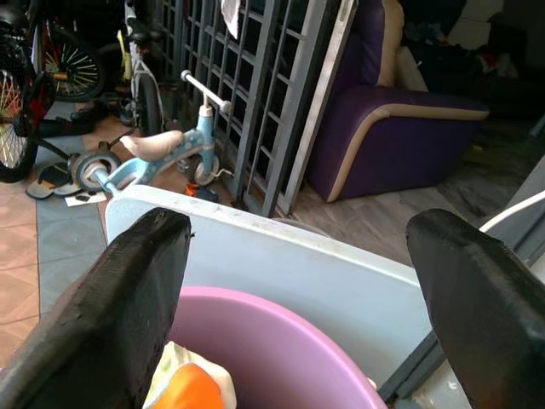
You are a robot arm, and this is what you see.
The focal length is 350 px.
Of the two, point x=288, y=22 and point x=366, y=394, which one is farther back?
point x=288, y=22
How far away from the viewer does point x=145, y=221 sit? (in centimetres) Number only.
8.5
Which of these is closer to the viewer: point x=74, y=186 or point x=291, y=272?
point x=291, y=272
In the actual world, point x=145, y=221 is how far from point x=366, y=394? (in centimetres) Number only.
27.7
From where this photo was taken, how far away is point x=26, y=234? (in centimetres) Number only.
106.8
